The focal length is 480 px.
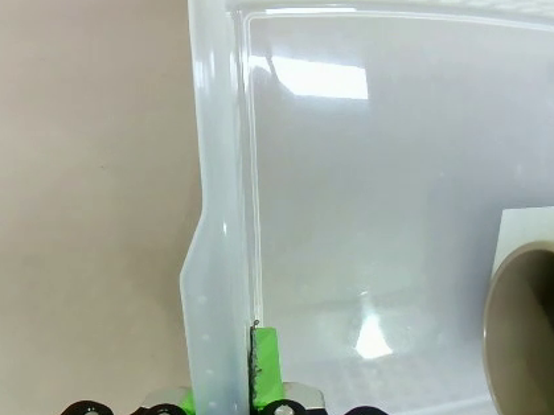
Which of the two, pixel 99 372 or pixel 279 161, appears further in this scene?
pixel 99 372

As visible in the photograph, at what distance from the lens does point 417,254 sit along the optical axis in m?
0.21

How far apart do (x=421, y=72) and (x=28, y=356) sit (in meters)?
0.24

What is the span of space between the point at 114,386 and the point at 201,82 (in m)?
0.19

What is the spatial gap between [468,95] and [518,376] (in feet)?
0.43

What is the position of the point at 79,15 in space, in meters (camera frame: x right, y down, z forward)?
(-0.079, -0.080, 0.174)

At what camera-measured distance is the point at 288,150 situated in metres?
0.19

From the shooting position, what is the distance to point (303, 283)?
0.695 feet

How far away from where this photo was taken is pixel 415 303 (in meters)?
0.22

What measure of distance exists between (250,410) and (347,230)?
10.7 cm

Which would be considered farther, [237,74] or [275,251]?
[275,251]

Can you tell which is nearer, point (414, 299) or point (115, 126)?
point (115, 126)

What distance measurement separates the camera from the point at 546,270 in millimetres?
199

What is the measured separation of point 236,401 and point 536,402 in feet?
0.52

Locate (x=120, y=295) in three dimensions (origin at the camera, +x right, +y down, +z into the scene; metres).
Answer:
(-0.073, 0.041, 0.214)

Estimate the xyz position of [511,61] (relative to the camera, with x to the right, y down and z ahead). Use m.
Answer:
(0.102, -0.063, 0.185)

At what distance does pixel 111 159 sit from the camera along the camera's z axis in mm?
194

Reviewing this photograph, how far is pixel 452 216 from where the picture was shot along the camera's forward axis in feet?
0.68

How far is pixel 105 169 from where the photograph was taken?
19.5 centimetres

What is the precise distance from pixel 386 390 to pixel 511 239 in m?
0.10

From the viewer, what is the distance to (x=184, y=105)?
0.616ft
